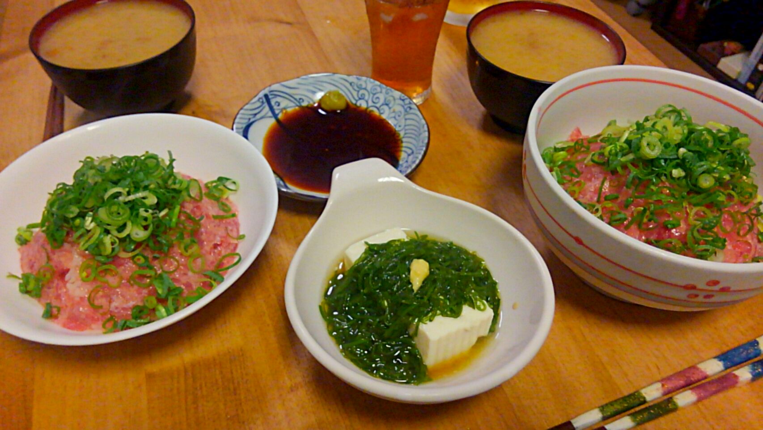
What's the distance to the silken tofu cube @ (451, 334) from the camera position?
About 26.8 centimeters from the camera.

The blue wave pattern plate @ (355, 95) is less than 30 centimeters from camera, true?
Nope

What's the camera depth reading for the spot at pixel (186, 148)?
36.2 centimeters, roughly.

